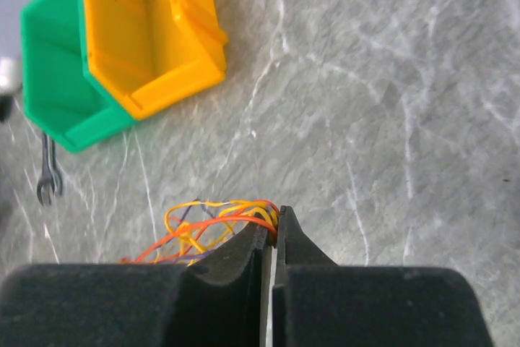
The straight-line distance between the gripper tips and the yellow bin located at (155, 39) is 336 mm.
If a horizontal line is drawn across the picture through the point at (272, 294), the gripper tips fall above it.
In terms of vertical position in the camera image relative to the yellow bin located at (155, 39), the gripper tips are further down.
